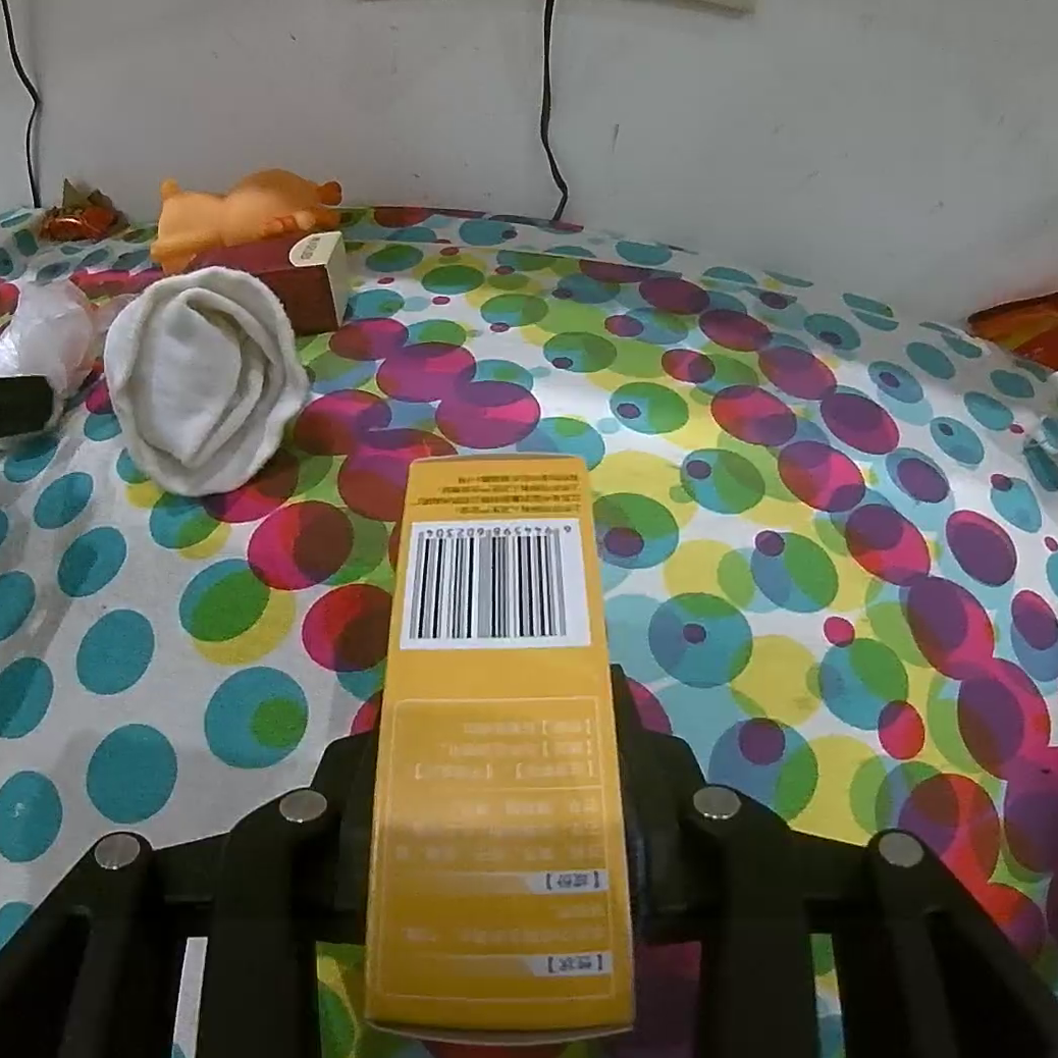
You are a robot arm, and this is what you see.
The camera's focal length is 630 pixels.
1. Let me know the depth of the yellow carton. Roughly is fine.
~6 centimetres
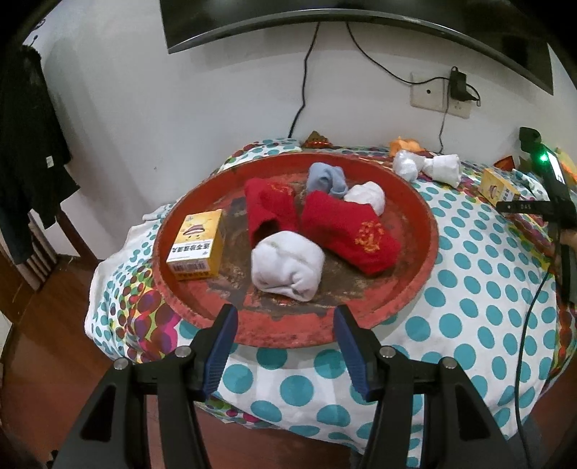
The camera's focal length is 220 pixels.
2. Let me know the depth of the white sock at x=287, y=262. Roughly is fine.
~18 centimetres
